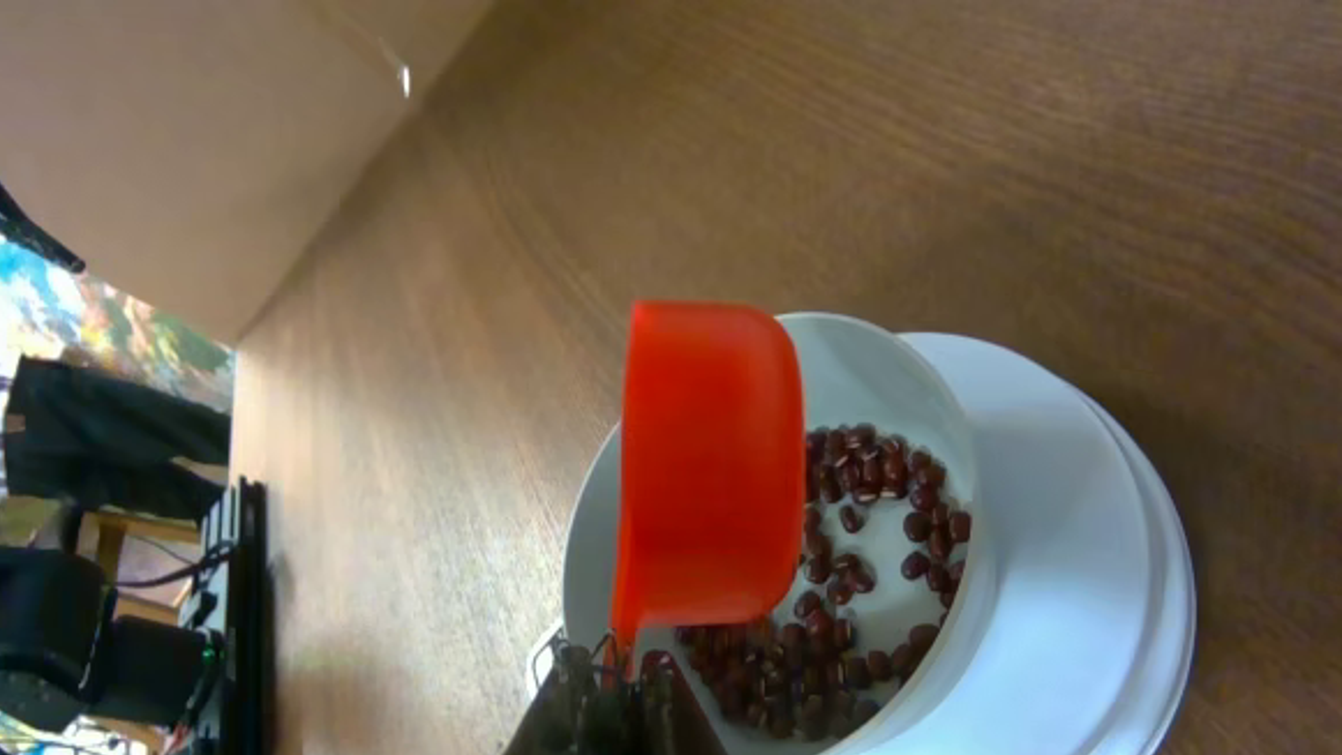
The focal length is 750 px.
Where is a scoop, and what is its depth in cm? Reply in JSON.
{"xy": [714, 402], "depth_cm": 10.4}
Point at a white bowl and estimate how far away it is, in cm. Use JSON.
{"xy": [874, 382], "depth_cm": 20.4}
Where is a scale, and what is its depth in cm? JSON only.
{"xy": [1033, 742], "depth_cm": 16.8}
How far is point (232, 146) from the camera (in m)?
0.843
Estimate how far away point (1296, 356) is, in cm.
20.0
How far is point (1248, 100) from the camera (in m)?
0.238
